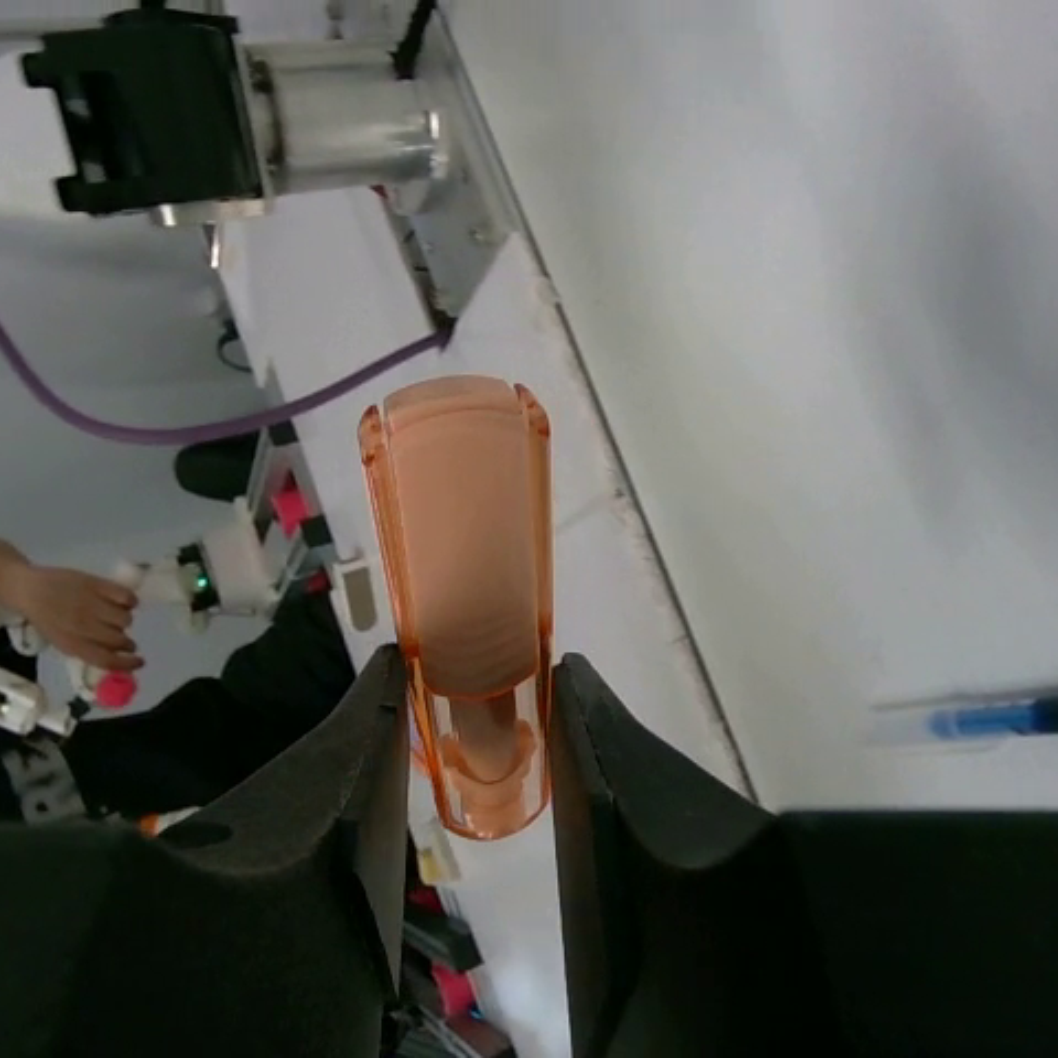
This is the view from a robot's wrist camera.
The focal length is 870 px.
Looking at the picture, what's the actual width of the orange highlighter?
~25 mm
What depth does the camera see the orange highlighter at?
~126 mm
